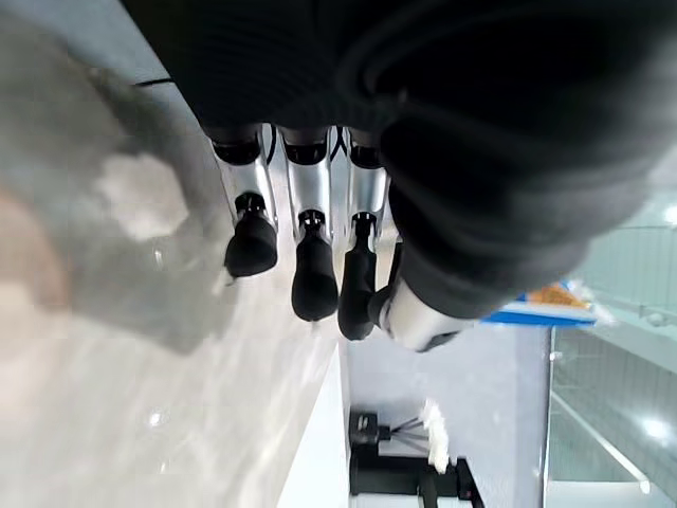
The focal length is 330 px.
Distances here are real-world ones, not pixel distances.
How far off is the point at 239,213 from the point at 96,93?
58 millimetres

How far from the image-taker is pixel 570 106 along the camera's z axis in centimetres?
4.2

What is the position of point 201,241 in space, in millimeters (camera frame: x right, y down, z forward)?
(-56, -12, 127)

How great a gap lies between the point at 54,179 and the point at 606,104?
10.0 centimetres

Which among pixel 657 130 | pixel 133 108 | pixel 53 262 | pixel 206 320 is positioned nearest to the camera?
pixel 657 130

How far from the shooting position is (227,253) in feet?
0.410

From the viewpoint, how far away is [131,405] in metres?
0.093

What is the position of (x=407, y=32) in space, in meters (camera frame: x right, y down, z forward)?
(0.009, -0.035, 0.048)

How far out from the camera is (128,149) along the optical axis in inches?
3.62

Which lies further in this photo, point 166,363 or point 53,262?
point 166,363

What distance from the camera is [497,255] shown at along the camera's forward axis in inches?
2.40

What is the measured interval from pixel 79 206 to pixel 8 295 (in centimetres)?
2.6

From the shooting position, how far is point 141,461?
0.097m

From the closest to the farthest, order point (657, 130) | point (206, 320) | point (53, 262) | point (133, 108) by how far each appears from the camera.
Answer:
point (657, 130), point (53, 262), point (133, 108), point (206, 320)

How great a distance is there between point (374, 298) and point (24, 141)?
0.105 m

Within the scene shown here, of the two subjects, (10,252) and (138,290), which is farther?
(138,290)

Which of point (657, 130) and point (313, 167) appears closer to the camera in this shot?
point (657, 130)

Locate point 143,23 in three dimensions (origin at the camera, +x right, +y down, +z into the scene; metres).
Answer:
(-0.037, -0.046, 0.060)

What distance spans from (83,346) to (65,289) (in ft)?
0.048

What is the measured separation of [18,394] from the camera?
63 millimetres

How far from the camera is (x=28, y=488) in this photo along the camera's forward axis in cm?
6.5

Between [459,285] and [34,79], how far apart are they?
0.099 meters

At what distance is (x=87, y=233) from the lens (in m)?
0.079
